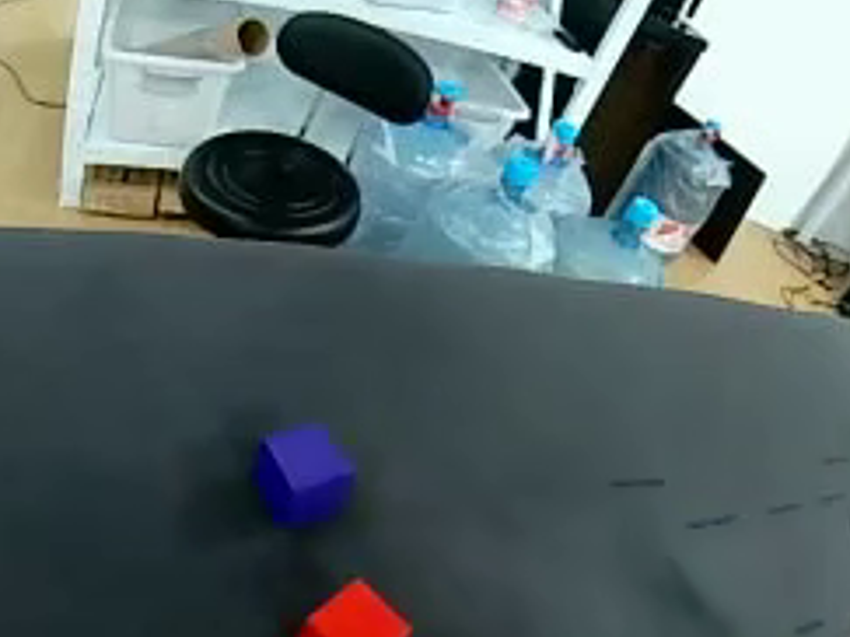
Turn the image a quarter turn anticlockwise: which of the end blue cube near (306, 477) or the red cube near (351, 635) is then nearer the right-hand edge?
The red cube
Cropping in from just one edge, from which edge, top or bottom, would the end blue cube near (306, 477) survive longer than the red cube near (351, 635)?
Bottom
